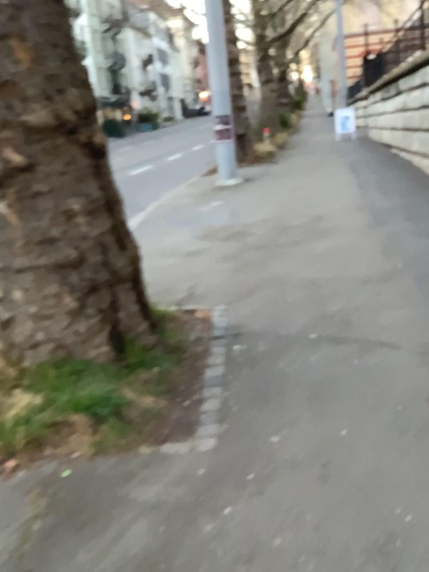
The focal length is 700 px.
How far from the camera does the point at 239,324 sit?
15.9ft

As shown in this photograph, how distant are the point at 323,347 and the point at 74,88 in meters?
2.10

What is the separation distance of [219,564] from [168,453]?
0.89 m

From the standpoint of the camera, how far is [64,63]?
3849mm

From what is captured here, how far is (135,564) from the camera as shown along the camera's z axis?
245 cm

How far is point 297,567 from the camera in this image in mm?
2316

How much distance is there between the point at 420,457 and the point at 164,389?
5.13ft

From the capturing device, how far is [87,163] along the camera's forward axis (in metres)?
4.03

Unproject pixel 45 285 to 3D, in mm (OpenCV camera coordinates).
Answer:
(-930, 0, 3856)

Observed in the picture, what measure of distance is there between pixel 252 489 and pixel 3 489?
1.10m

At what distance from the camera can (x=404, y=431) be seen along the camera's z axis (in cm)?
312

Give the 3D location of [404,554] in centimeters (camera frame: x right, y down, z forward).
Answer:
(63, 89, 230)

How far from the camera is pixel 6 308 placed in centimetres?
390

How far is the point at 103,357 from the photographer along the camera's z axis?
4.03m

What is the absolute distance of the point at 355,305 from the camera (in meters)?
4.91

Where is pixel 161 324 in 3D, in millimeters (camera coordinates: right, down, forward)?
(-371, 273, 4908)

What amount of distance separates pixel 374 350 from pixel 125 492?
72.0 inches
